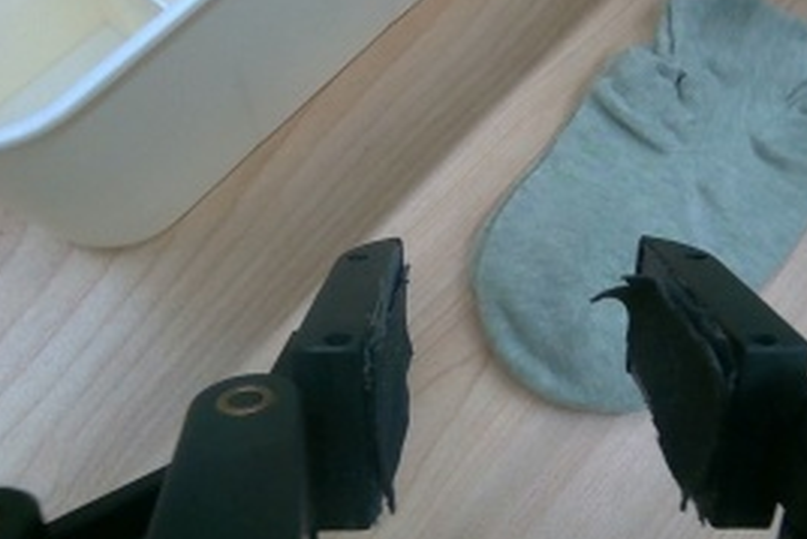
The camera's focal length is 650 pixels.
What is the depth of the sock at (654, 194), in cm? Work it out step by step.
Actual size ≈ 8.2 cm
Edge pixels: (564, 125), (767, 281)
Size in pixels = sqrt((767 - 564)^2 + (281 - 125)^2) = 256 px
Distance from the camera = focal length * actual size / size in pixels = 650 * 8.2 / 256 = 20.8 cm
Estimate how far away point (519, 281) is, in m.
0.191
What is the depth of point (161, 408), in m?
0.173
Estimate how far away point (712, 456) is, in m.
0.080
